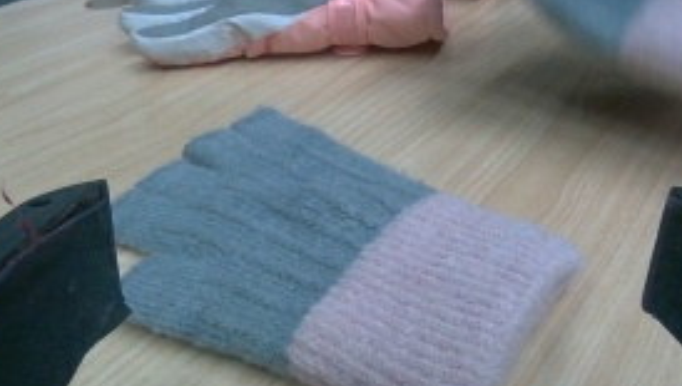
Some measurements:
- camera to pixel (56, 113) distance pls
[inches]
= 11.3
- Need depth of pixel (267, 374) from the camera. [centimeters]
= 15.0
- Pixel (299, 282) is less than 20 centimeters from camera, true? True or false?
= true
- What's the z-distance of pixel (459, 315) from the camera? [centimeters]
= 14.1
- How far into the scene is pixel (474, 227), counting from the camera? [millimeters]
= 165
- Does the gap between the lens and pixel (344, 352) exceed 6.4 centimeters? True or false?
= true
